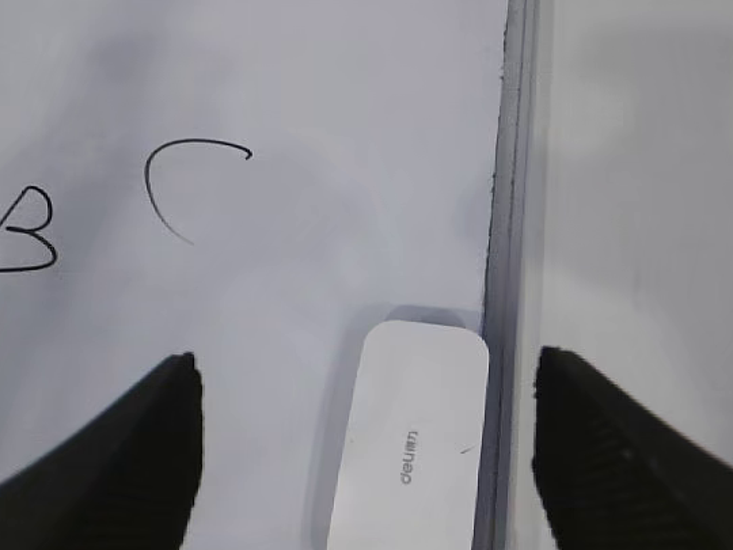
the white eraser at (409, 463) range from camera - 0.30 m
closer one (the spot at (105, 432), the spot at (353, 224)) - the spot at (105, 432)
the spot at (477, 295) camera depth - 0.36 m
